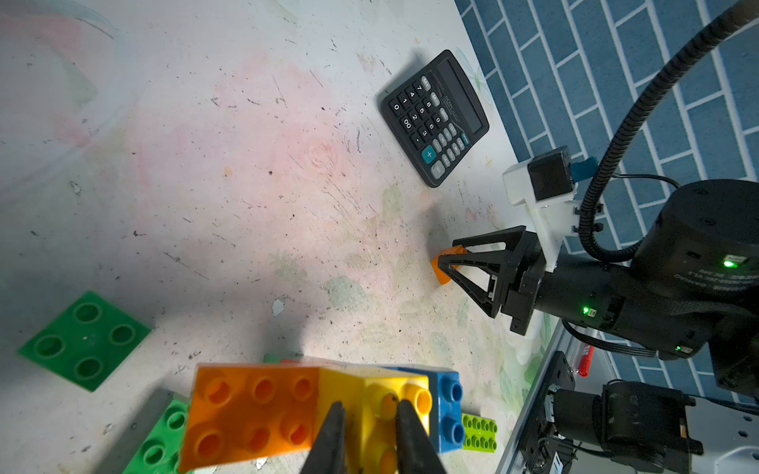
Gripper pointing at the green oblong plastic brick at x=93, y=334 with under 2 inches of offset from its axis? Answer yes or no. No
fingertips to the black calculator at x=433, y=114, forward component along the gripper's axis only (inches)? 12.4 inches
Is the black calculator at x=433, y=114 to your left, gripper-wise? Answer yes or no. No
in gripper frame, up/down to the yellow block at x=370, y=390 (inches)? 0.5 inches up
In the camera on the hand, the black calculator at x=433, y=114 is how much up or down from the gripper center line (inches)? 3.3 inches up
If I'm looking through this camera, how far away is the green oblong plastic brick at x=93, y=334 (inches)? 4.8 inches
